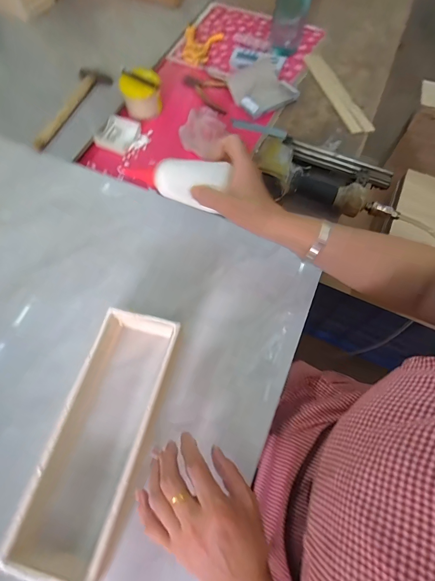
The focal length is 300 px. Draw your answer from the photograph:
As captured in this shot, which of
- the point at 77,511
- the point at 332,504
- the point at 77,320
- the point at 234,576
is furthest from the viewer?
the point at 77,320

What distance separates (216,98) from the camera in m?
0.672

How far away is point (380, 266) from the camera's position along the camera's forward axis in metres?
0.365

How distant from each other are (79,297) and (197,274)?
0.184 m

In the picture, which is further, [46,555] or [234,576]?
[46,555]

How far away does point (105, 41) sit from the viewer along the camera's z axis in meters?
0.732

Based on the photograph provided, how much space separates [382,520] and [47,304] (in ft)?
1.526

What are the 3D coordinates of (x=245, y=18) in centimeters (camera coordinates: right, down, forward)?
(7.6, -73.4, 81.2)

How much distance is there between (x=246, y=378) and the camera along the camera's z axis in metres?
0.429

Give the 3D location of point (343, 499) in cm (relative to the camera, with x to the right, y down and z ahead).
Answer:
(8.8, 14.6, 21.1)

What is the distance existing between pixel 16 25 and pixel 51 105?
0.307 m

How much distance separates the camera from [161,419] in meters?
0.382

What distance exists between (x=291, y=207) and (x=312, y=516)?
0.454 m

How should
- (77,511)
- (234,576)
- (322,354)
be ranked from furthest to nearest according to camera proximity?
(322,354) → (77,511) → (234,576)

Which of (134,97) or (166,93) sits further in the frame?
(166,93)

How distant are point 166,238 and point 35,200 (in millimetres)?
258

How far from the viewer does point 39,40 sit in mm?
760

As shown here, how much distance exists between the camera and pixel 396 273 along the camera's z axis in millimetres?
362

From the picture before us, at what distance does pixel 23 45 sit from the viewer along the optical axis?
74.8 cm

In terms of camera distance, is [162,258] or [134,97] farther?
[134,97]

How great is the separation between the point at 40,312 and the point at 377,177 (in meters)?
0.618

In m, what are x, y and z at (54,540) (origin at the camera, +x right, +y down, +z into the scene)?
(-0.171, 0.263, 0.317)

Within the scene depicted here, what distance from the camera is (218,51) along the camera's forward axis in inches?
29.75
